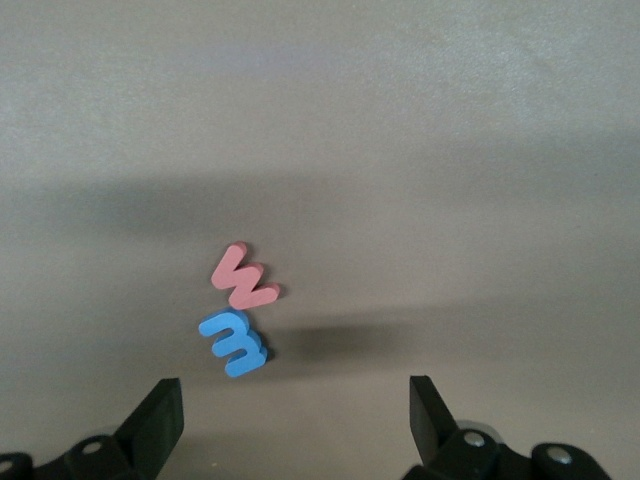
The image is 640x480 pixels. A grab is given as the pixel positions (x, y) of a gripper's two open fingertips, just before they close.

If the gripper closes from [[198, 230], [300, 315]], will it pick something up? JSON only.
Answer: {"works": true}

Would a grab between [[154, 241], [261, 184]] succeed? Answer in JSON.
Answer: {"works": false, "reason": "misses"}

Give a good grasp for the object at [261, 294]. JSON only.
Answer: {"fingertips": [[193, 302], [297, 251]]}

